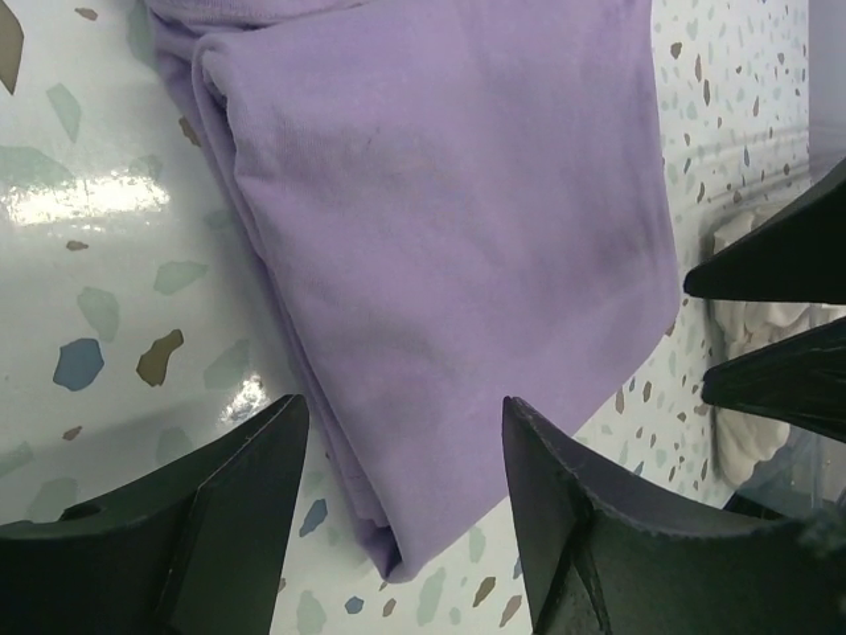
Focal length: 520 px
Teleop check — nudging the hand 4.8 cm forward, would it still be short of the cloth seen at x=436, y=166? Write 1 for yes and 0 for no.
1

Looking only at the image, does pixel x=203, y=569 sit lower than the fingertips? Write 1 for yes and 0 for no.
1

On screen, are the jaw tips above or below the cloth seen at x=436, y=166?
below

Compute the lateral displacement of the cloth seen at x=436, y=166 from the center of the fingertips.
right 1.1 cm

